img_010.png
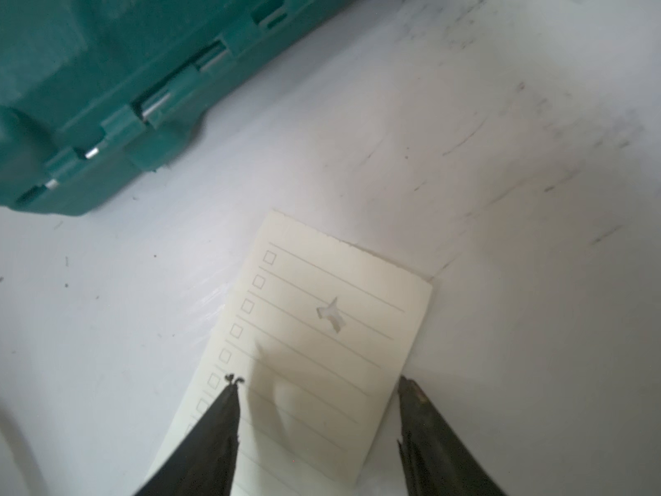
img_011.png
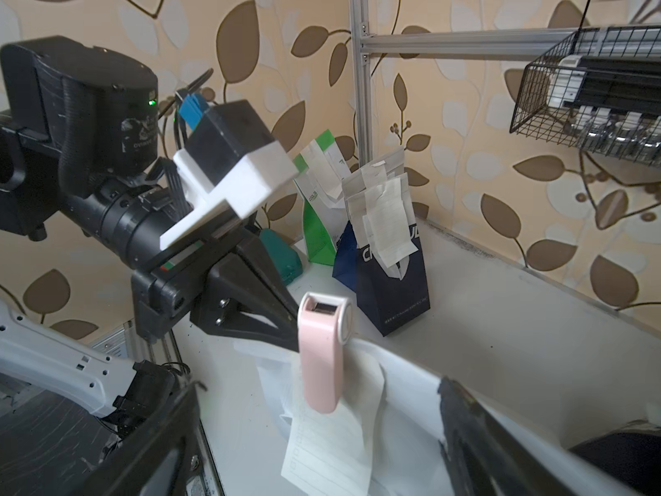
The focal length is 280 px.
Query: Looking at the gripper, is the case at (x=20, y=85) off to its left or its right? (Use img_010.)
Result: left
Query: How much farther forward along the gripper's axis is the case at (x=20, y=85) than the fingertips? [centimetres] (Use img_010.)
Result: 2.8cm
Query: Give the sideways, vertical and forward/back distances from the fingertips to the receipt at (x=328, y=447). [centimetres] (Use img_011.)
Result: 1.0cm to the right, 13.8cm down, 6.3cm forward
